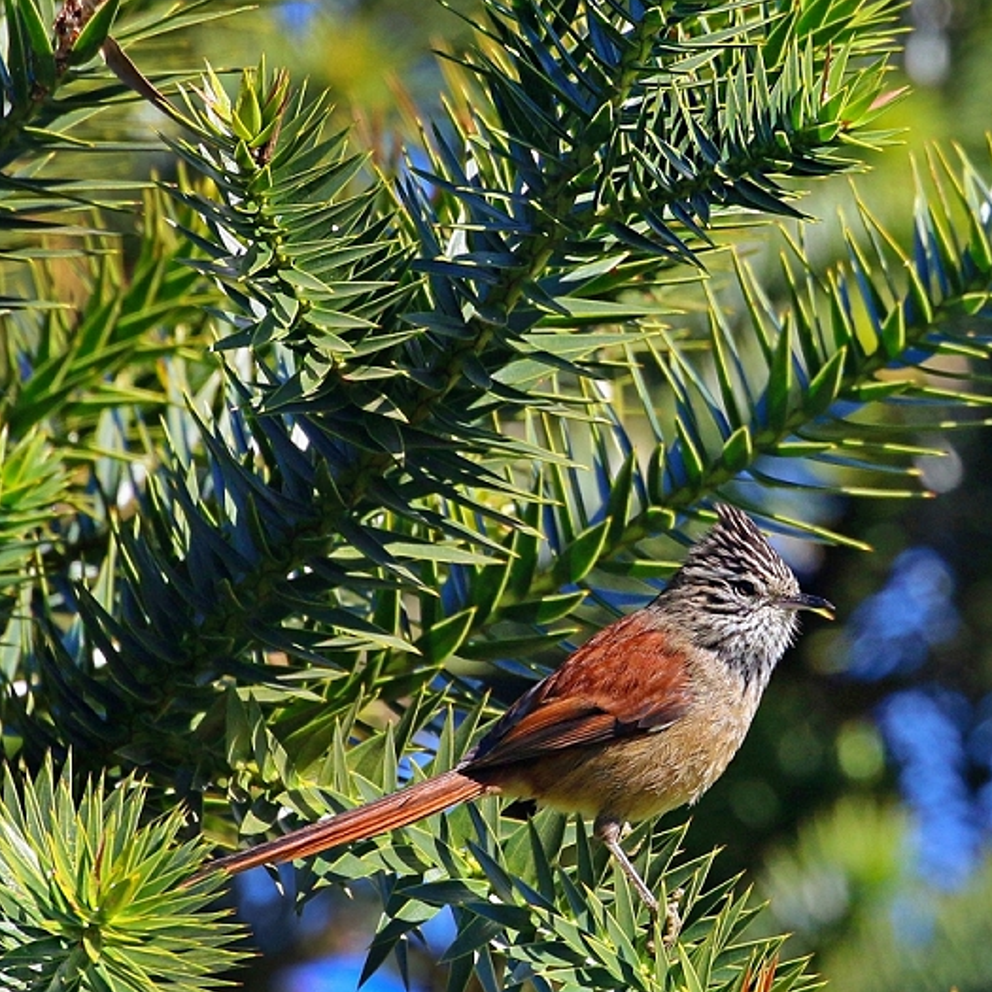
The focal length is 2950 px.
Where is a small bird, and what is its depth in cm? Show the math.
Position in the image: (618, 713)
Edges: (223, 872), (813, 596)
Apparent span = √((813 − 223)² + (872 − 596)²) = 651 px
Physical span ≈ 16.0 cm
Distance = focal length × physical span ÷ apparent span = 2950 × 16.0 ÷ 651 = 72.5 cm
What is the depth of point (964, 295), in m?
0.66
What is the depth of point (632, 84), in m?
0.61
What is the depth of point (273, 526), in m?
0.64
